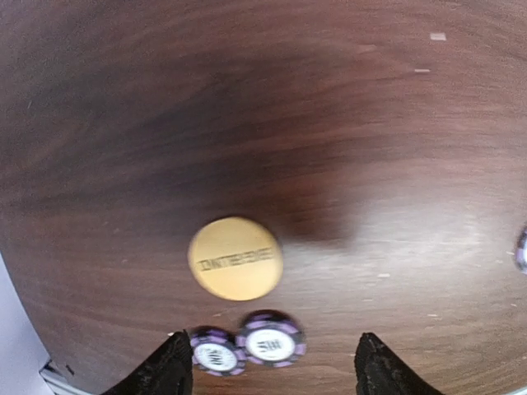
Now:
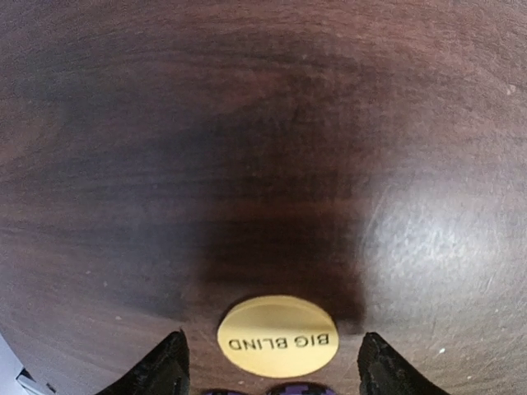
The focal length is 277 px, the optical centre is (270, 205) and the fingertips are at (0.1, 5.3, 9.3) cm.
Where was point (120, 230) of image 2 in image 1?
[126, 184]
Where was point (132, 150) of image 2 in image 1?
[134, 131]
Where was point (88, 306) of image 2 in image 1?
[101, 255]
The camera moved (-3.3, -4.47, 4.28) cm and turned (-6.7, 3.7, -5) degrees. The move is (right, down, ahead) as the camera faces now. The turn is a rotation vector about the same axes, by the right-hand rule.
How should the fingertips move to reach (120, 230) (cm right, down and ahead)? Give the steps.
Match in image 1: (126, 184)
Lens distortion: too large to triangulate
Depth by eye ~ 9.1 cm
Right of the camera ~ -5.5 cm
Down from the camera ~ 0.9 cm
From the fingertips = (right, down, depth) - fingertips = (-5.5, 0.9, 9.1) - (0.1, 5.3, 9.3) = (-5.6, -4.4, -0.2) cm
Between the fingers? no
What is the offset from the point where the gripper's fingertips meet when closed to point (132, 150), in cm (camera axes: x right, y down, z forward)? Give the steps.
Match in image 1: (134, 131)
Lens distortion: too large to triangulate
Depth by eye ~ 7.9 cm
Right of the camera ~ -4.3 cm
Down from the camera ~ -1.7 cm
From the fingertips = (right, down, depth) - fingertips = (-4.3, -1.7, 7.9) - (0.1, 5.3, 9.3) = (-4.4, -7.0, -1.4) cm
Between the fingers? no
